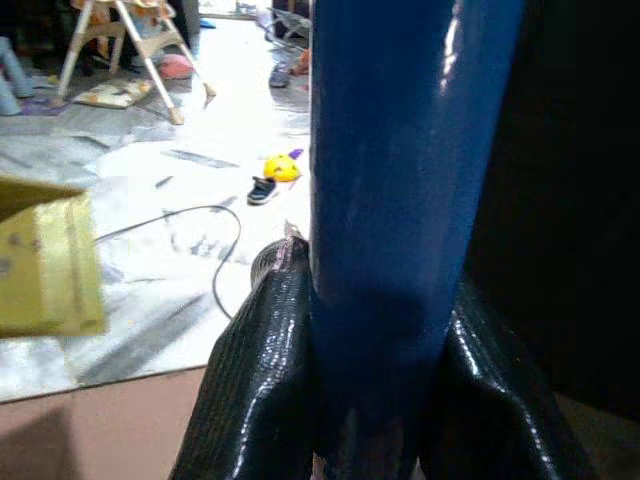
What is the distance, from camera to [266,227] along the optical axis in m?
1.378

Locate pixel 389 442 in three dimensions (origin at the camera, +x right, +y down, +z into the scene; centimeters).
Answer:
(1.1, 3.4, 6.6)

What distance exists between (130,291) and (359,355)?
115.5 centimetres

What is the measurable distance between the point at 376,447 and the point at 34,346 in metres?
1.106

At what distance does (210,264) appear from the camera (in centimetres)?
120.3

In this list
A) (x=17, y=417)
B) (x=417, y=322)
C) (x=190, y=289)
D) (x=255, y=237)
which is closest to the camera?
(x=417, y=322)

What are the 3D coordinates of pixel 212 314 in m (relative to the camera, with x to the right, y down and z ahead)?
(-0.280, 0.211, 1.052)

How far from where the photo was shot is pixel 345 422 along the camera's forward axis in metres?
0.065

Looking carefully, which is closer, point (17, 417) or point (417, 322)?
point (417, 322)

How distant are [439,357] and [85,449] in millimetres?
941

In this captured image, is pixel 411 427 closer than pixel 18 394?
Yes

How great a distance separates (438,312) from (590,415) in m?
1.129

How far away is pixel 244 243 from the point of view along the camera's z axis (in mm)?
1297

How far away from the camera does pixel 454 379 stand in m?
0.058

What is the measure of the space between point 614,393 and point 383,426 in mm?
1103

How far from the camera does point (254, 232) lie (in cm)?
135.1

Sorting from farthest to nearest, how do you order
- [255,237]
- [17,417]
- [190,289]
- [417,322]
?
1. [255,237]
2. [190,289]
3. [17,417]
4. [417,322]

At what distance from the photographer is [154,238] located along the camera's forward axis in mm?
1275

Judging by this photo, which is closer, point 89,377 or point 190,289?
point 89,377

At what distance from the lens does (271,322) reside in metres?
0.062

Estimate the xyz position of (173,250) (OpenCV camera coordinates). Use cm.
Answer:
(-44.8, 5.4, 123.5)

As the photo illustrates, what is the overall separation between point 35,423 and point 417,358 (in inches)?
39.60

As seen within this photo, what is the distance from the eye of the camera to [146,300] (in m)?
1.066
